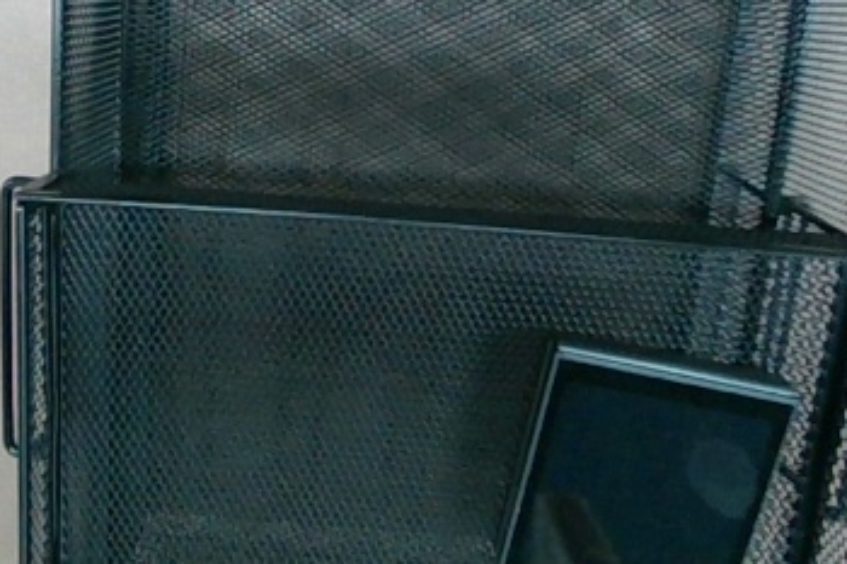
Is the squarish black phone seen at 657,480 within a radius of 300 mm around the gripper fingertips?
yes
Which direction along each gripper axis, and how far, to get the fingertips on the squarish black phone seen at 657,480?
right 110 mm; down 45 mm; forward 109 mm
